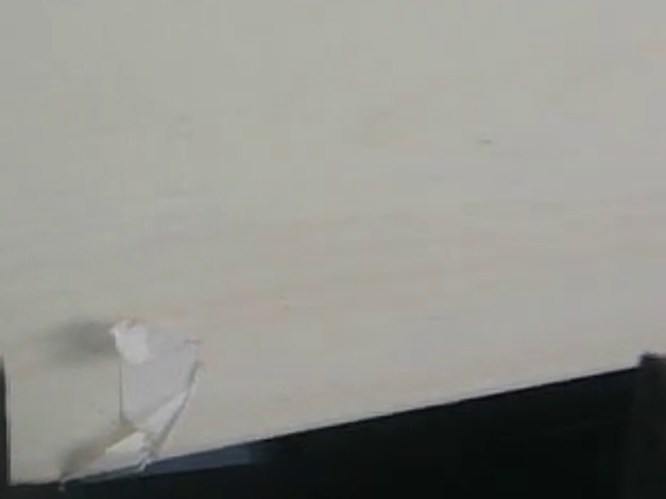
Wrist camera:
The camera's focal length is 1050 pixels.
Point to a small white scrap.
(x=144, y=397)
